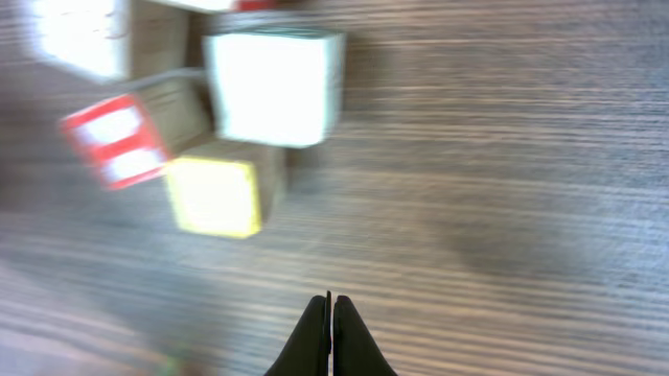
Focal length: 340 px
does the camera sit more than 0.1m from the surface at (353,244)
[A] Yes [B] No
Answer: [A] Yes
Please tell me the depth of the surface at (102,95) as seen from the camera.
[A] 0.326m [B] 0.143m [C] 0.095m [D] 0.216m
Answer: [B] 0.143m
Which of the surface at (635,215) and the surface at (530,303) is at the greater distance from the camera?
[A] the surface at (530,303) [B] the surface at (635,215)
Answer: [A] the surface at (530,303)
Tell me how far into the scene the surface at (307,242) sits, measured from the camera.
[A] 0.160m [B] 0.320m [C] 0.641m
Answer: [A] 0.160m
